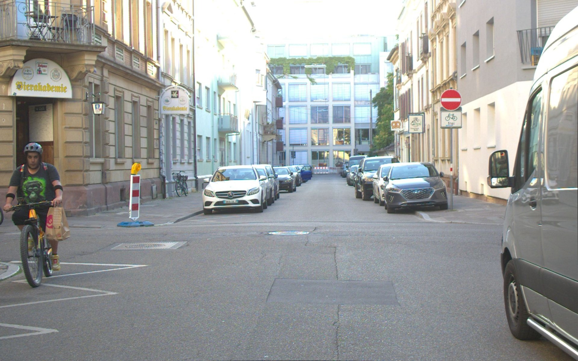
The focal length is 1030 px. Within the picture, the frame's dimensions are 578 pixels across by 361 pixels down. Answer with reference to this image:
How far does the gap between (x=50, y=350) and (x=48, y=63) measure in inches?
770

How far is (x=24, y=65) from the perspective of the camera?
25733 mm

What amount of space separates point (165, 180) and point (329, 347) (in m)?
31.8

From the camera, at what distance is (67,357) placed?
783 cm

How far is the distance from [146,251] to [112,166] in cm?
1407

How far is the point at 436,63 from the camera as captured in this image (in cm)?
5202

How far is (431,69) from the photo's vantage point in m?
57.4

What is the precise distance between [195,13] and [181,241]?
1252 inches

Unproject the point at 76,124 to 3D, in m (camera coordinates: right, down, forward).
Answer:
(-5.63, -1.38, 27.65)

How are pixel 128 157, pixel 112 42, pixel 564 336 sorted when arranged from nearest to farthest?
pixel 564 336 < pixel 112 42 < pixel 128 157

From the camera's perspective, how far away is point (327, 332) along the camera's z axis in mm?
8887

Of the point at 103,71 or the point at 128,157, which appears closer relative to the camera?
the point at 103,71

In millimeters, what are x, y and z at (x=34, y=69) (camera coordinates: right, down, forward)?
(-6489, -2728, 26500)

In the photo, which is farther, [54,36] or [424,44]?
[424,44]

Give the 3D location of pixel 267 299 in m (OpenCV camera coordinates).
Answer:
(-0.21, 1.30, 11.01)

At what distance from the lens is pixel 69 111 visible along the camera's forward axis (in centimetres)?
2758

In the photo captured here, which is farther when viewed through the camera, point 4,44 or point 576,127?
point 4,44

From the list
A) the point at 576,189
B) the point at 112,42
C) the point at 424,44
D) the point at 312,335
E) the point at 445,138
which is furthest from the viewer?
the point at 424,44

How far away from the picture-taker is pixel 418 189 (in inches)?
1167

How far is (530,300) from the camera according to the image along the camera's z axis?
8.44m

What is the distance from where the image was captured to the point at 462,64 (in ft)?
140

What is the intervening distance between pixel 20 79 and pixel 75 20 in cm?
210

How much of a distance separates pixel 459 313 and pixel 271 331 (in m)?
2.33
